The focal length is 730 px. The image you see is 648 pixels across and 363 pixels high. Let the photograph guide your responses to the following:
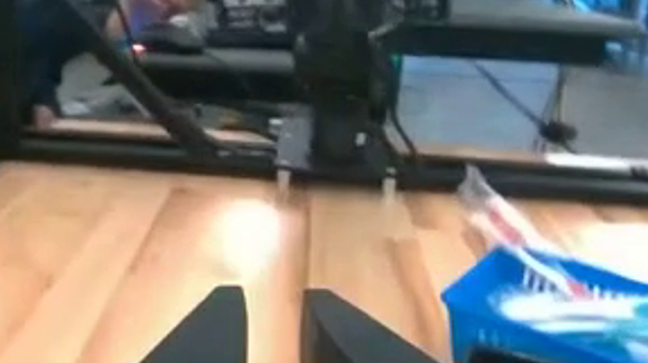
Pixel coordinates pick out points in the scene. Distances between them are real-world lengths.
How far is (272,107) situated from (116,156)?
34.6cm

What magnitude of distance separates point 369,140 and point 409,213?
0.379 ft

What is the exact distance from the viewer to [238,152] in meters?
0.77

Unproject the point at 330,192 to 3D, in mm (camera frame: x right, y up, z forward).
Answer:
(3, -11, 747)

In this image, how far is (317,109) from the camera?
29.79 inches

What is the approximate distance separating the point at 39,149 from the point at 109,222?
189mm

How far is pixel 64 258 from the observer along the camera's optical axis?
1.795 feet

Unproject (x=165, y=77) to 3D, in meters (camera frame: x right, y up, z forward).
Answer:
(-0.232, 0.151, 1.044)

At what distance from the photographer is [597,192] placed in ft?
2.58

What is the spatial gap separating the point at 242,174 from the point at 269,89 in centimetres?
31.0

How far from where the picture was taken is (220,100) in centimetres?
106.4

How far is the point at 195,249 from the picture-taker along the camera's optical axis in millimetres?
590

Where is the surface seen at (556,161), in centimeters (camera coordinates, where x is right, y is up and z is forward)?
(26.7, 2.4, 90.7)

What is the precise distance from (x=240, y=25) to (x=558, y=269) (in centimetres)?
30.3

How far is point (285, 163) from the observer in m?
0.75

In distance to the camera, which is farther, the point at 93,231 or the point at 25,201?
the point at 25,201

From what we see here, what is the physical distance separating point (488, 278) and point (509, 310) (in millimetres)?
22

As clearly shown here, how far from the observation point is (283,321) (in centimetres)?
49.4

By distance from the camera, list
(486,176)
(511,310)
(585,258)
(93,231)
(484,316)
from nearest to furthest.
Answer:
(484,316), (511,310), (93,231), (585,258), (486,176)

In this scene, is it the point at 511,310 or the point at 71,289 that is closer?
the point at 511,310

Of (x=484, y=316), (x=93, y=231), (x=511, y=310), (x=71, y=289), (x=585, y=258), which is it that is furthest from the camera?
(x=585, y=258)

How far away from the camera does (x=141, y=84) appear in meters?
0.74
